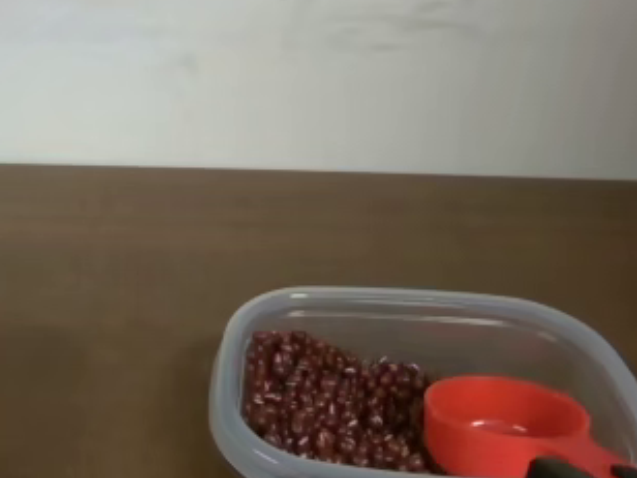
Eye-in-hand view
**checking depth order, pixel (x=156, y=445) or pixel (x=267, y=431) nearer the camera? Use a full sentence.**
Checking pixel (x=156, y=445) against pixel (x=267, y=431), the one with less depth is pixel (x=267, y=431).

**Tell me the distance between the camera and pixel (x=77, y=379). Tell me briefly.**
In camera coordinates, pixel (x=77, y=379) has a depth of 36 cm.

**Give me the range from the camera to pixel (x=439, y=276). Tell me briefly.**
The depth of pixel (x=439, y=276) is 48 cm.

**How far are pixel (x=487, y=421) and pixel (x=156, y=445) from each other? Use a full sentence.**
Measured in 3D, the distance from pixel (x=487, y=421) to pixel (x=156, y=445) is 15 cm.

